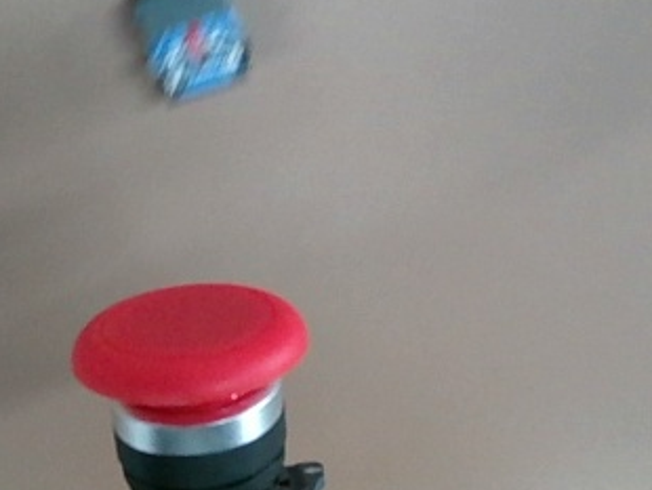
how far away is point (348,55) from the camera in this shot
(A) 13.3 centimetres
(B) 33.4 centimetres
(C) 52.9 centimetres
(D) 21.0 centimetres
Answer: (B) 33.4 centimetres
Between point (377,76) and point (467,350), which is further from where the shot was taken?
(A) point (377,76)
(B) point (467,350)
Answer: (B) point (467,350)
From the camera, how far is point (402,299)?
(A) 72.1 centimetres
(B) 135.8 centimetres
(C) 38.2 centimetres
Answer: (C) 38.2 centimetres
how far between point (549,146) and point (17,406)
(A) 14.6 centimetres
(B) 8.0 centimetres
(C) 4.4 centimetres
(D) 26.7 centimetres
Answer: (D) 26.7 centimetres
